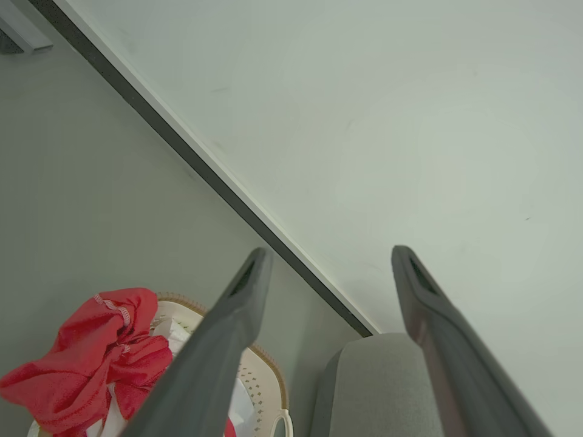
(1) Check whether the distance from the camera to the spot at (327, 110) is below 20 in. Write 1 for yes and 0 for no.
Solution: 0
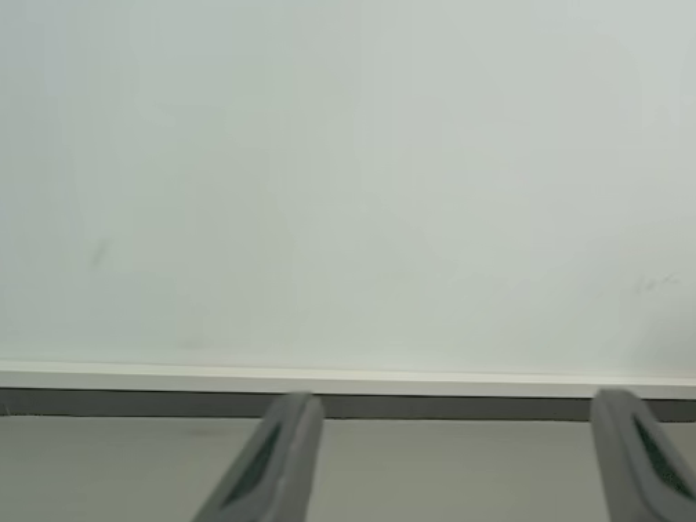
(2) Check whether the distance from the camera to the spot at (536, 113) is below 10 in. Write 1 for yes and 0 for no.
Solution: 0
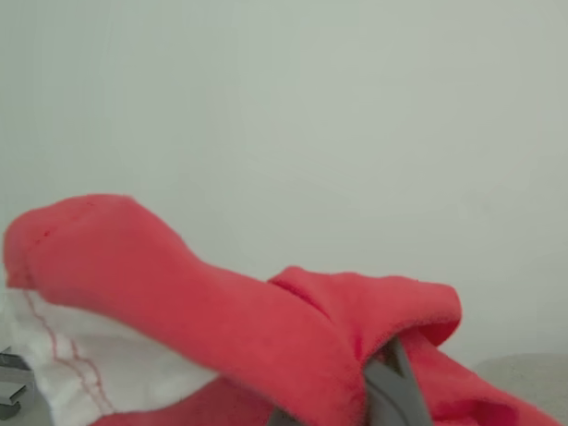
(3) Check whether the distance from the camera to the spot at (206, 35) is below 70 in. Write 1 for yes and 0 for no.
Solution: 1
